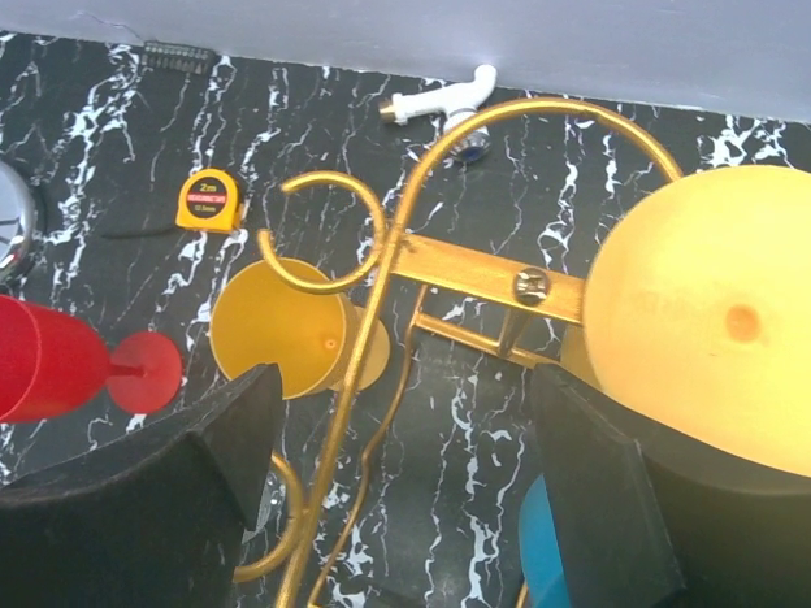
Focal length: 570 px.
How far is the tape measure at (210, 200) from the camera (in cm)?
52.5
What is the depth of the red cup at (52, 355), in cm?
38.4
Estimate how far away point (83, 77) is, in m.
0.573
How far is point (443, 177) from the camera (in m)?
0.504
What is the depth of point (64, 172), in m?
0.557
